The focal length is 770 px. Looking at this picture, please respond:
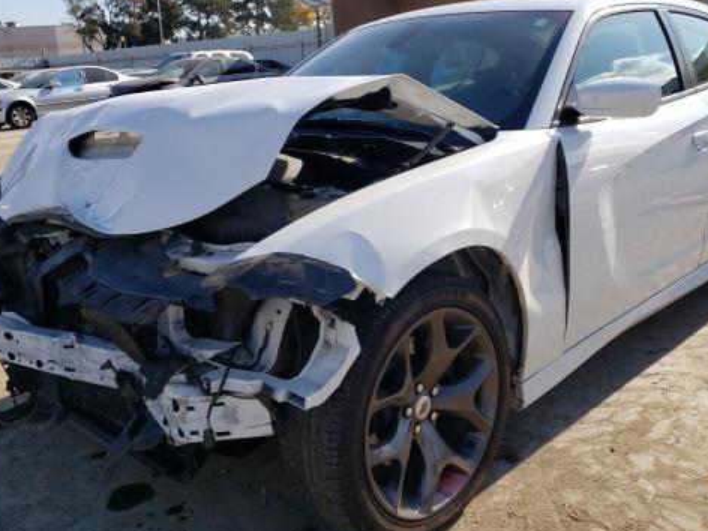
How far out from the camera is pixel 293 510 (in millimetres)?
2624

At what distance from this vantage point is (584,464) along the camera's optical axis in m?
2.75

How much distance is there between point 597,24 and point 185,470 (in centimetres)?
234

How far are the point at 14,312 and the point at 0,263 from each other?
0.63 feet

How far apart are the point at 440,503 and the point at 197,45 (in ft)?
126

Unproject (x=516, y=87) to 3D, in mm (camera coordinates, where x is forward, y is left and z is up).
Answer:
(2900, -624, 682)

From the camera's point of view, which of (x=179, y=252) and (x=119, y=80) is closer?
(x=179, y=252)

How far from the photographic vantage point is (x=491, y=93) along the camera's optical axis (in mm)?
2957

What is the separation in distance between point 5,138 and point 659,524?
17.3 metres

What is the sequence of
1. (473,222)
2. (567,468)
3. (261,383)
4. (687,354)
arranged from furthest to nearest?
(687,354), (567,468), (473,222), (261,383)

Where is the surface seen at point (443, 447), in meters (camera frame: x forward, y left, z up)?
(2.40, -0.28, -0.56)

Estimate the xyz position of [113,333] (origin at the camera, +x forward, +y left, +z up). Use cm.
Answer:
(213, 65, -18)

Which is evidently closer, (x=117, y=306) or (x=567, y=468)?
(x=117, y=306)

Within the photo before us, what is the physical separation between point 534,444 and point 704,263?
4.58 feet

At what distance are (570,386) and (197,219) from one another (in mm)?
1837

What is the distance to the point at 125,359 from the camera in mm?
2154

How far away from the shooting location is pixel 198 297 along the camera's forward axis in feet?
6.70

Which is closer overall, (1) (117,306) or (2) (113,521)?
(1) (117,306)

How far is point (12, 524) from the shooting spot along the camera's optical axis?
2655 mm

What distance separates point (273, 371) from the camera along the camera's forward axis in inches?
80.1

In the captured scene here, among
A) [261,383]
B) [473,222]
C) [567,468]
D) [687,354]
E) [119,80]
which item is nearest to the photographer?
[261,383]

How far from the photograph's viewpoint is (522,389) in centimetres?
262

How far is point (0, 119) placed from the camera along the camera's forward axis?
19236mm
